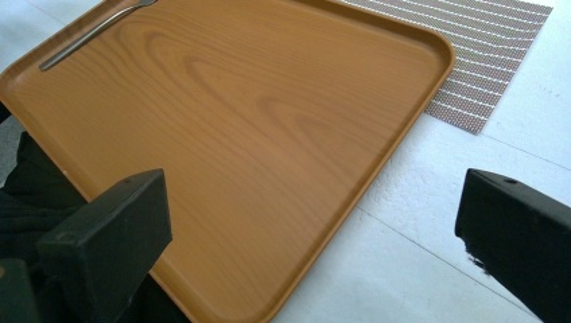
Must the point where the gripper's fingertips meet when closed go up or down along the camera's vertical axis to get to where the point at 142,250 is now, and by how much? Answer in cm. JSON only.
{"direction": "down", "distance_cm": 1.7}

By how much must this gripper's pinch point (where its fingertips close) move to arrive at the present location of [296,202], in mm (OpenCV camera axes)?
(-1, 20, 78)

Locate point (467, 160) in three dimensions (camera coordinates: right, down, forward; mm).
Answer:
(120, 0, 191)

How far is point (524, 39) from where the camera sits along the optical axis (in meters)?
0.23

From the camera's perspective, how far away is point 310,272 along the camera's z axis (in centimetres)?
17.3

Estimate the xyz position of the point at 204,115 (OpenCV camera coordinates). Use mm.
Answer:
(-67, -38, 242)

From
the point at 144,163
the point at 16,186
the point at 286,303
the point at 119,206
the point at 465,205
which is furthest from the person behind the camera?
the point at 16,186

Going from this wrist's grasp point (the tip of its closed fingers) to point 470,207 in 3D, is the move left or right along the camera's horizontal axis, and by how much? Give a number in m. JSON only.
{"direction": "right", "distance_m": 0.047}

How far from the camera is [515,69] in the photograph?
0.22m

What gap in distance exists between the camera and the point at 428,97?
0.666ft

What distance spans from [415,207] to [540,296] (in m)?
0.12

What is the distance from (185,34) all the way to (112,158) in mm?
150

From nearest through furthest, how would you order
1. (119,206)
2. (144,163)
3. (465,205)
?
(119,206) < (465,205) < (144,163)

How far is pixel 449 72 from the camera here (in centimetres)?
21.3

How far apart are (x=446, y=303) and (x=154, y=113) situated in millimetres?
251

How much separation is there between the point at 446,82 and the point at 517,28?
8.5cm

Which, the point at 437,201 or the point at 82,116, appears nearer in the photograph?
the point at 437,201

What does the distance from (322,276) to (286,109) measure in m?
0.13

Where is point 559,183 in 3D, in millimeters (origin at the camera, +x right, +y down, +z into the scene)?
(165, 14, 175)

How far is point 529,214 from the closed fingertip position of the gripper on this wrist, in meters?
0.07

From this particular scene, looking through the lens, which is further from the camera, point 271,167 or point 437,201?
point 271,167

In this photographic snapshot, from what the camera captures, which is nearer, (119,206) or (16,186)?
(119,206)

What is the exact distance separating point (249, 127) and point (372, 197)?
0.345ft

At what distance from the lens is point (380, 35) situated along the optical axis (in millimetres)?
254

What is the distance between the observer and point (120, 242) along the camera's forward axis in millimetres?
68

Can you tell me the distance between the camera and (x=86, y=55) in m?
0.31

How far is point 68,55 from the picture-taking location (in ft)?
1.05
